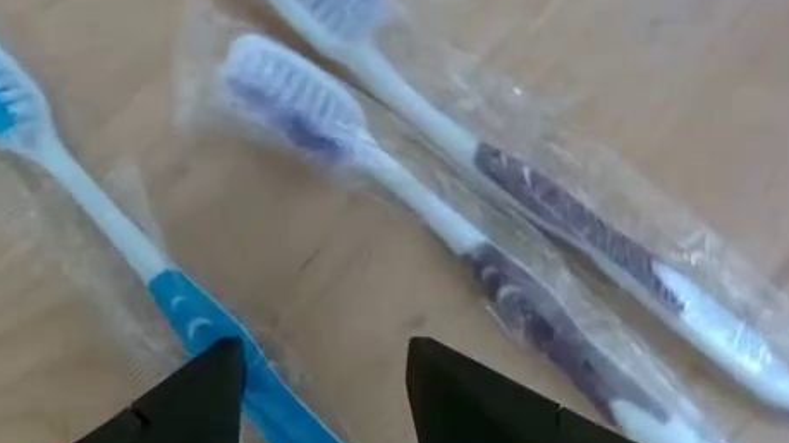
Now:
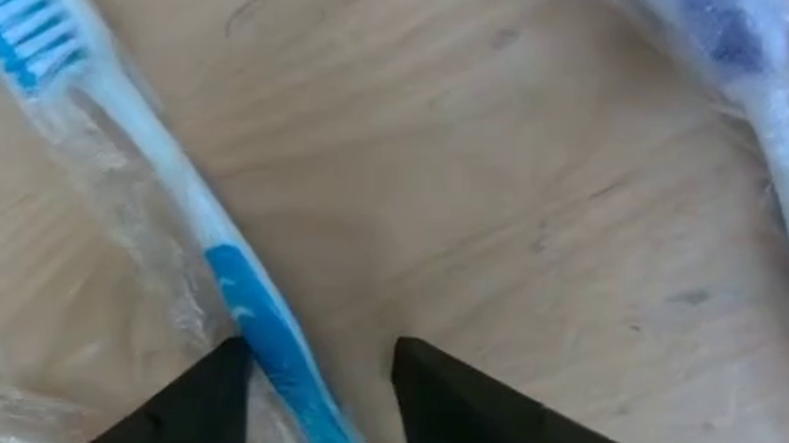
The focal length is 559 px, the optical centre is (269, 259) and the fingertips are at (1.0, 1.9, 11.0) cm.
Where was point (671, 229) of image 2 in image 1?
[374, 273]
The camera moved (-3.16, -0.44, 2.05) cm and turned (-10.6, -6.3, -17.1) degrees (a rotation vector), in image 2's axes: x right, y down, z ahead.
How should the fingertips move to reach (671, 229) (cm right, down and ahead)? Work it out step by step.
In image 1: (374, 273)
Lens distortion: small
With the camera's turn undone = (374, 273) rotated by (10.6, 6.3, 17.1) degrees = (446, 210)
Parallax in x = 446 - 671 = -225 px
Pixels from centre = 446 - 269 = 177 px
Depth = (focal length · move right - pixels from centre · move ahead) / parallax = (559 · (-3.16) - 177 · 2.05) / (-225) = (-1766.44 - 362.85) / (-225) = -2129.29 / (-225) = 9.5 cm
Right of the camera = (x - centre x) · depth / focal length = (671 - 269) · 9.5 / 559 = 6.8 cm
Down from the camera = (y - centre y) · depth / focal length = (229 - 259) · 9.5 / 559 = -0.5 cm
Offset = (right, down, depth) - fingertips = (6.8, -0.5, 9.5) - (1.0, 1.9, 11.0) = (5.8, -2.4, -1.5) cm
Would the fingertips close on that exact spot? no
